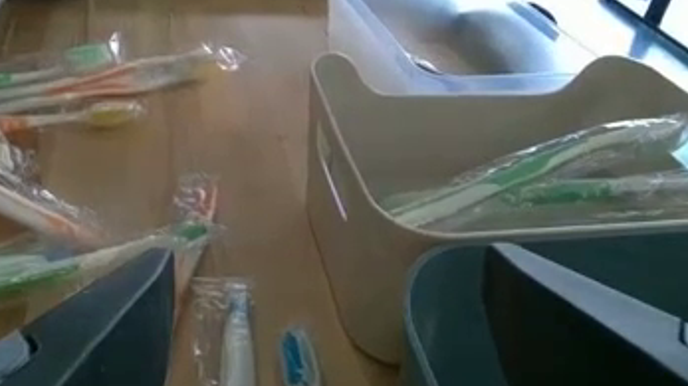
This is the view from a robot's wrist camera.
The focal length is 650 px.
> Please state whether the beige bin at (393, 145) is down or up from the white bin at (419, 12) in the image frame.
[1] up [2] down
[2] down
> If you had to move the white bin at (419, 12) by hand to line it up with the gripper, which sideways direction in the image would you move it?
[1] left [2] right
[1] left
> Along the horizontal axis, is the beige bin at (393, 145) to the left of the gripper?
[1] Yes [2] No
[2] No
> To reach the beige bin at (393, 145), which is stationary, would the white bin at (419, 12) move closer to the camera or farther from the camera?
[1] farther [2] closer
[2] closer
